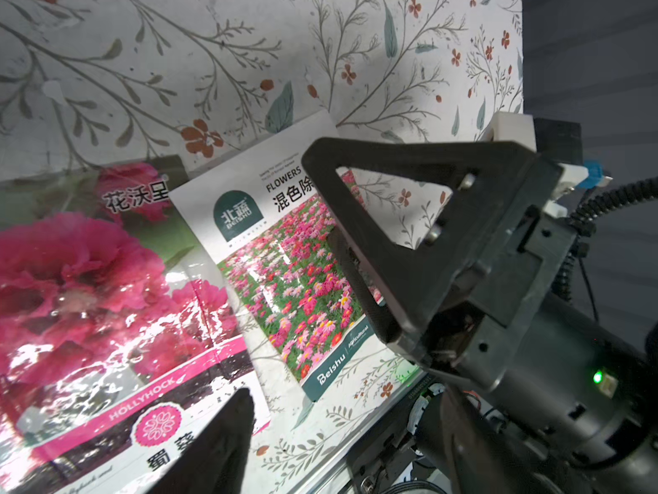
Q1. How big is the gap between the gripper tips and the tilted pink-field packet at column 287, row 273? Give it in millimetres.
A1. 108

